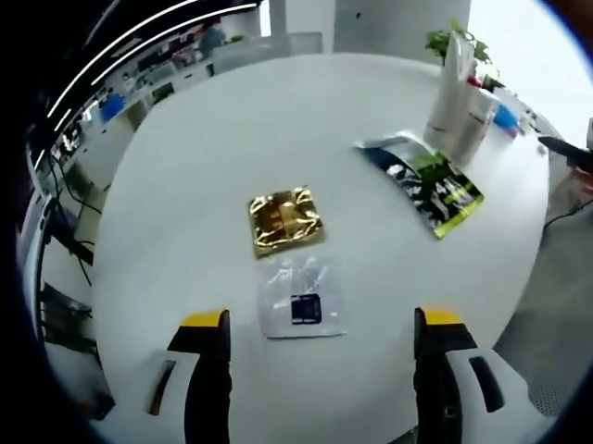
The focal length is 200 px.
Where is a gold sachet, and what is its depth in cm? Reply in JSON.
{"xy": [284, 219], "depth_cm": 17.8}
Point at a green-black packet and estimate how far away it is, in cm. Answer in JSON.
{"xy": [423, 181], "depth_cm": 19.6}
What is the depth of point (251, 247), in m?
0.164
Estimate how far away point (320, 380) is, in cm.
10.8
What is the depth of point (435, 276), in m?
0.145
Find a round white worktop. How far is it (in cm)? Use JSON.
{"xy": [232, 148], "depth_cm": 24.4}
